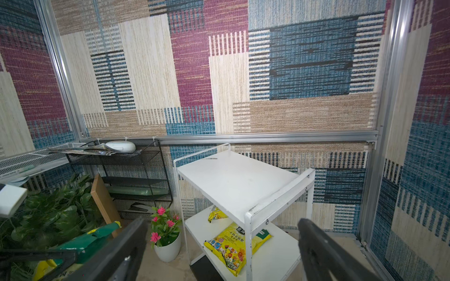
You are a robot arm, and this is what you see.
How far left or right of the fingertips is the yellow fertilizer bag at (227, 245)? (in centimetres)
It comes to 1.0 centimetres right.
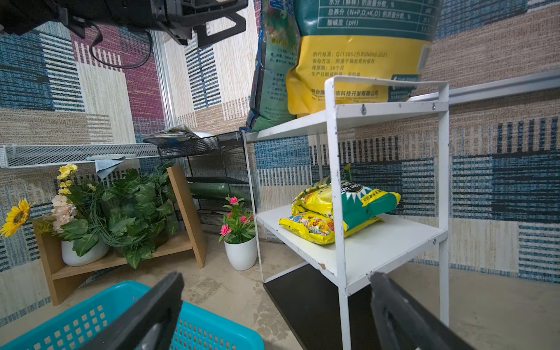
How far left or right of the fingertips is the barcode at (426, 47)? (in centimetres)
It comes to 17.6 centimetres right.
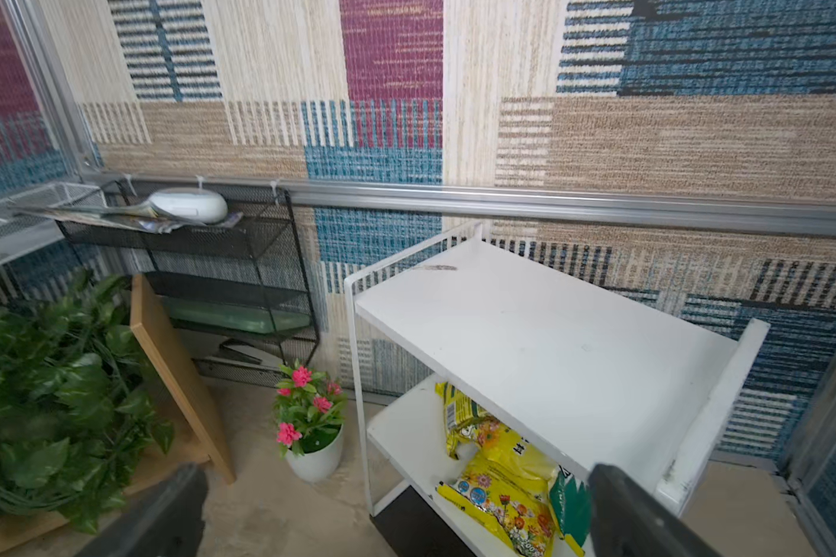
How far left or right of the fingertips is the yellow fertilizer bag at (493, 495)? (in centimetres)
It comes to 9.0 centimetres right.
